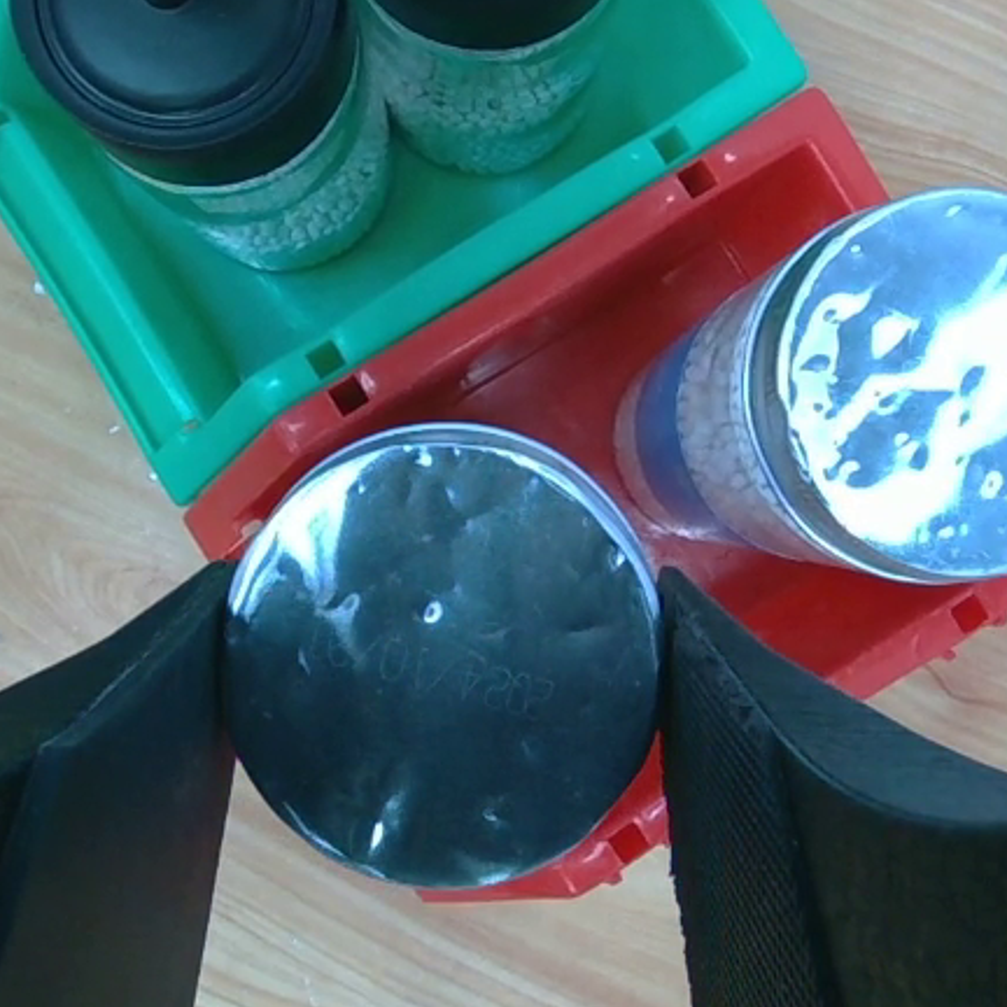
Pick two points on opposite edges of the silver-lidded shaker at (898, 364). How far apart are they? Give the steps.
Real size ≈ 5.5 cm
Edges: (857, 566), (934, 192)
Size in the image = √((934 − 857)² + (566 − 192)²) = 382 px
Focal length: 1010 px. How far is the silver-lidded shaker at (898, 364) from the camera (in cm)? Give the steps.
Depth = focal length × real size ÷ size in the image = 1010 × 5.5 ÷ 382 = 14.5 cm
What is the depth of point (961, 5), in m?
0.300
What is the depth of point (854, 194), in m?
0.217
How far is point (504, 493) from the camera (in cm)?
12.2
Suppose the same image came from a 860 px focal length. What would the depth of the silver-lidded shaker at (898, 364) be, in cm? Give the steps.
Depth = focal length × real size ÷ size in the image = 860 × 5.5 ÷ 382 = 12.4 cm
